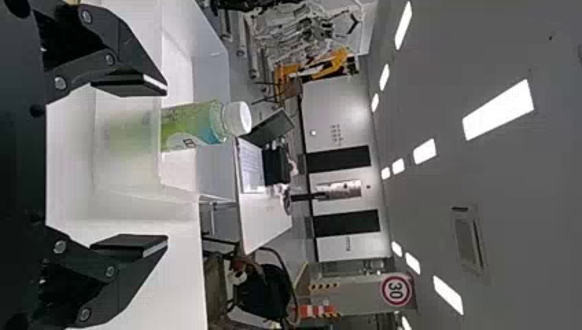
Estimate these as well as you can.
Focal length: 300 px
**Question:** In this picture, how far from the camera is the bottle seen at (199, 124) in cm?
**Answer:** 35.6

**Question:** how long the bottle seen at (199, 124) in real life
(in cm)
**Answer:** 11.0

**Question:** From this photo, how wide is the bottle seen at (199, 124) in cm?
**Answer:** 5.0

